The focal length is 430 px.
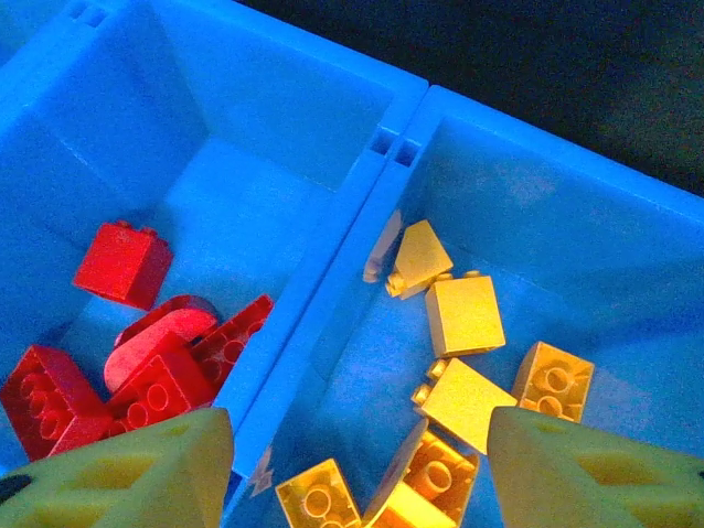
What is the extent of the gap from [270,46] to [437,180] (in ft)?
0.328

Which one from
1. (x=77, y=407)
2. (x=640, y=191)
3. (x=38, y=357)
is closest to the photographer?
(x=640, y=191)

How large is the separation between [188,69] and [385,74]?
119mm

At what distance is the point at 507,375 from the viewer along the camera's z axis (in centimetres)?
24.9

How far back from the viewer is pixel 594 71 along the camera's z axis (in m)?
0.235

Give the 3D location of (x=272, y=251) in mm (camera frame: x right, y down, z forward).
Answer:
(-50, -8, 272)

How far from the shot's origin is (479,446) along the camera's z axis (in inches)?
8.14

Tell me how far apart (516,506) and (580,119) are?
257 millimetres

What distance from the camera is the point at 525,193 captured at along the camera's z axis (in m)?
0.196

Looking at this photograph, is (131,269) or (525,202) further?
(131,269)

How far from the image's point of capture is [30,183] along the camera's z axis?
0.626 ft

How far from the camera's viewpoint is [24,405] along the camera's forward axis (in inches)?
8.52

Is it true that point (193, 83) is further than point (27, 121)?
Yes

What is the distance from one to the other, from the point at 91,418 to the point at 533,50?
29.5 centimetres

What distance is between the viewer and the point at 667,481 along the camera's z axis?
6.1 centimetres

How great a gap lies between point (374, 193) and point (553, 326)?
15.9 cm

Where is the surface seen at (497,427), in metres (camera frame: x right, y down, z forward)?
(0.030, 0.034, 0.088)

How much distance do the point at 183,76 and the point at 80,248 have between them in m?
0.112

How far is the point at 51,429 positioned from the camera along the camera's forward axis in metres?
0.206

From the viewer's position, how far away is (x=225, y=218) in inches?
10.97

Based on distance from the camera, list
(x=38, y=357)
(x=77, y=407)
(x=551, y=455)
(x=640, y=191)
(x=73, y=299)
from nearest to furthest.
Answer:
(x=551, y=455) < (x=640, y=191) < (x=77, y=407) < (x=38, y=357) < (x=73, y=299)

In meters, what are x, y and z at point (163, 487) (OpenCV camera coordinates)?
(-0.027, 0.033, 0.062)

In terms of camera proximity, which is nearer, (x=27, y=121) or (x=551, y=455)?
(x=551, y=455)
